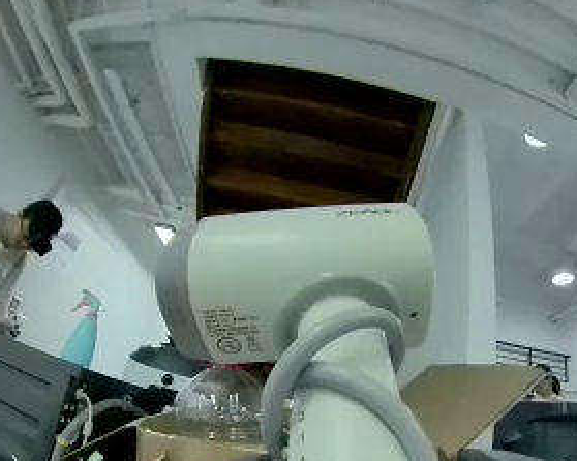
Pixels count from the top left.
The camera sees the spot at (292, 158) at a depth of 189.7 centimeters.
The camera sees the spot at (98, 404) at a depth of 69.4 centimeters.
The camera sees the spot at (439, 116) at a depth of 167.1 centimeters.
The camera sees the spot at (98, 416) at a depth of 68.3 centimeters.
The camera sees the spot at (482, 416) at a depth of 41.1 centimeters.
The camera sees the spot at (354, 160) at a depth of 179.5 centimeters.
